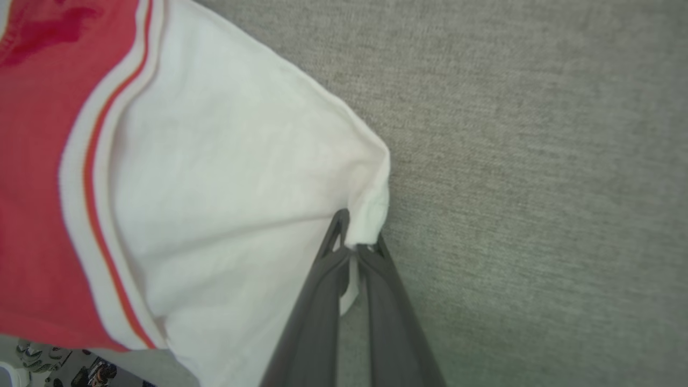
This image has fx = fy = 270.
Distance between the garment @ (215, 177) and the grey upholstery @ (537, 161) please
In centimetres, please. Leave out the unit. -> 11.6
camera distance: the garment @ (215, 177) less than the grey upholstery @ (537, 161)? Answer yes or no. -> no
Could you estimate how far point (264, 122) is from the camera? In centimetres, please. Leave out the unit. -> 10.1
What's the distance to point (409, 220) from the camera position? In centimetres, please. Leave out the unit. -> 9.1
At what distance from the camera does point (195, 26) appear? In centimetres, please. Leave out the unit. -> 10.2
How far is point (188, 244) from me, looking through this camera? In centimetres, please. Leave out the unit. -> 11.0
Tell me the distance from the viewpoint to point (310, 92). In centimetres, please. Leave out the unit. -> 9.6
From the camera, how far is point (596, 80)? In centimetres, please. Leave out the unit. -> 7.8
